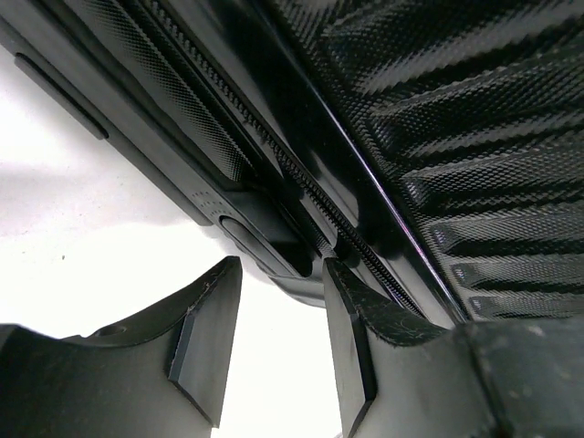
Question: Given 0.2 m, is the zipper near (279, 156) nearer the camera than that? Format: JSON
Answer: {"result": true}

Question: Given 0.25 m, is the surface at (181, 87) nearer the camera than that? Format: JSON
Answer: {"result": true}

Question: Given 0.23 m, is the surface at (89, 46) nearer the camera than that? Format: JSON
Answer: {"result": true}

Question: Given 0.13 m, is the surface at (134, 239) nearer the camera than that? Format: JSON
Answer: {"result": false}

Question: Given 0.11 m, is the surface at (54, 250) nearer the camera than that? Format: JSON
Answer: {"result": false}

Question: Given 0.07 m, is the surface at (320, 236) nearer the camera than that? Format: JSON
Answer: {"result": false}

